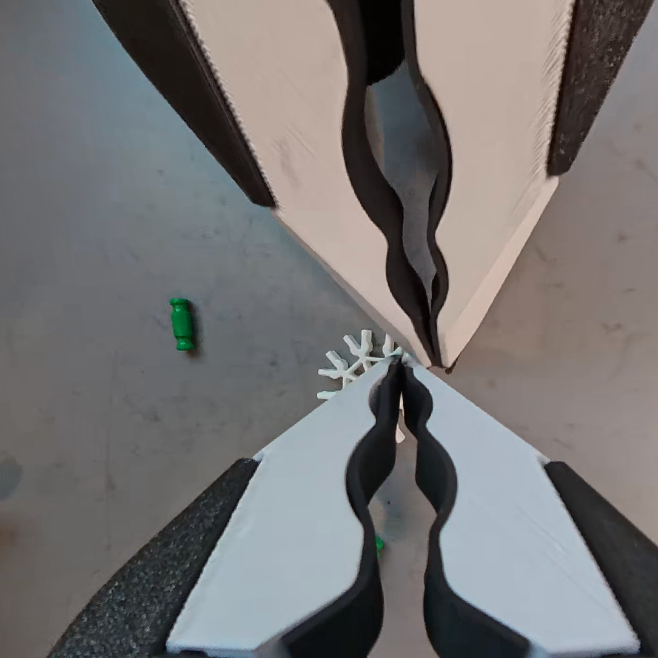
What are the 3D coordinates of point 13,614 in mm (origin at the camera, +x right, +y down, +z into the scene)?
(-133, 123, 212)

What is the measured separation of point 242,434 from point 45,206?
0.355 ft

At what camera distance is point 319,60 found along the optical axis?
0.09 meters

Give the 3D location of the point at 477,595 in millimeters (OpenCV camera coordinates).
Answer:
(21, 38, 62)

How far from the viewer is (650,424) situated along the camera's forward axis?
0.430ft

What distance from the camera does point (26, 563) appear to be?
209mm

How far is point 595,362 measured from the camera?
0.14 metres

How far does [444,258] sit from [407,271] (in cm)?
2.0

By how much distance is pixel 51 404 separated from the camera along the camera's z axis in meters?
0.20

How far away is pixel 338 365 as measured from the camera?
0.533 ft

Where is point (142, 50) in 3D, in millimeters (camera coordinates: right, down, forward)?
(-30, -45, 99)

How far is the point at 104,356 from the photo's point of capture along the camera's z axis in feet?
0.65

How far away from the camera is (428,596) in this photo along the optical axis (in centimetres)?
7.0

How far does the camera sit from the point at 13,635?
212 millimetres
